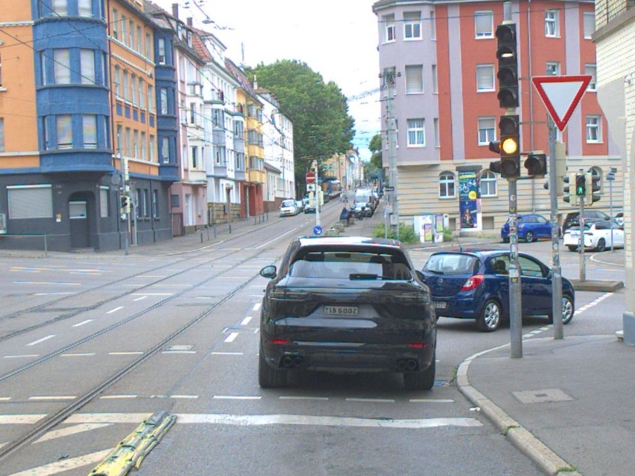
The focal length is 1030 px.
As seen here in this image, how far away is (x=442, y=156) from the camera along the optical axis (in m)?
67.9

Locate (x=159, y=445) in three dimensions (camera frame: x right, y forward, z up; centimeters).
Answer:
(-125, 816, -156)

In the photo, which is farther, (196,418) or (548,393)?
(548,393)

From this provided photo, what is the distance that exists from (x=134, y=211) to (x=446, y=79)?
71.6 ft

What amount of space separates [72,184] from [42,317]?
1398 inches

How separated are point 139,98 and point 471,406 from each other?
59606mm

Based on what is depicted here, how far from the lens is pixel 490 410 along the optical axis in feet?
32.6

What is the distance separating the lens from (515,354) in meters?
14.4

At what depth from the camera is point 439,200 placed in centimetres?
6803

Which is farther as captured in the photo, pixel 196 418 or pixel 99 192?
pixel 99 192

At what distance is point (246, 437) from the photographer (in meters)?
8.97

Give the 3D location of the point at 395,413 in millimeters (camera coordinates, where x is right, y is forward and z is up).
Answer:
(769, 10107, -1647)

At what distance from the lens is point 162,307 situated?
23774 mm

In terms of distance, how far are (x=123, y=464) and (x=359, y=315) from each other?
3.88 meters

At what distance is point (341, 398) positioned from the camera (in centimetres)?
1078

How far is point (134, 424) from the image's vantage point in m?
9.22

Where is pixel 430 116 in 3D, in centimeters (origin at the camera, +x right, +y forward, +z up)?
(734, 6728, 754)

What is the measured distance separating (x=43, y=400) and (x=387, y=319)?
3639 mm

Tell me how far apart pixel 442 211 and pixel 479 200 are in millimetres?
4575

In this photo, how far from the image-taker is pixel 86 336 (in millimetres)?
17687

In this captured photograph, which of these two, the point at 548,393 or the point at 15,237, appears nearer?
the point at 548,393

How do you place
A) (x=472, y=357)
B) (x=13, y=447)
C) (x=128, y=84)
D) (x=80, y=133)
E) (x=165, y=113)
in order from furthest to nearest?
(x=165, y=113), (x=128, y=84), (x=80, y=133), (x=472, y=357), (x=13, y=447)

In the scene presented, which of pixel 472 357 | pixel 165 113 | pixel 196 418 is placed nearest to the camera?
pixel 196 418
